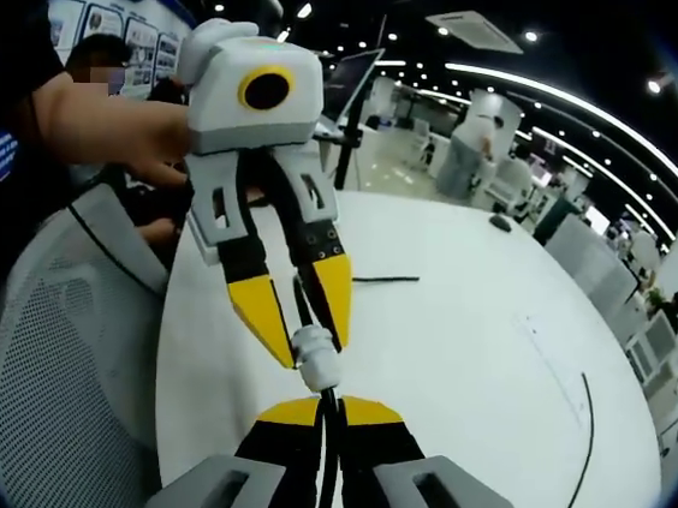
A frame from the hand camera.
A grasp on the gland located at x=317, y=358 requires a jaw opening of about 0.8 inches.
